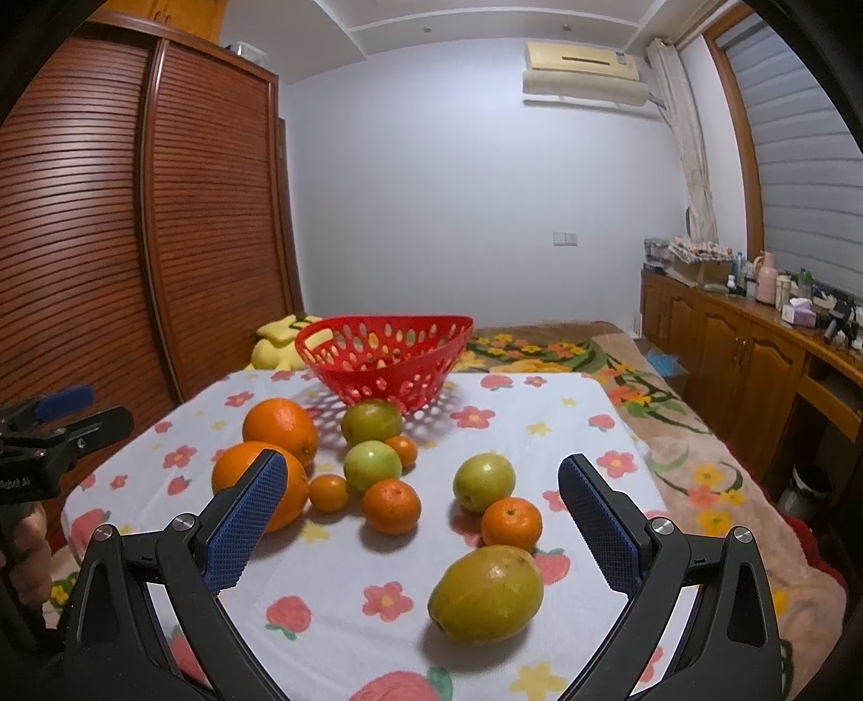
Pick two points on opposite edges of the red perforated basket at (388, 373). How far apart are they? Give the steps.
Actual size ≈ 16.9 cm
Opposite edges: (308, 364), (453, 364)
Size in pixels = 453 − 308 = 145 px
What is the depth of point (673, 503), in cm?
47.6
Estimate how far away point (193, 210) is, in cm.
81.4
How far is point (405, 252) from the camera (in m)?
2.214
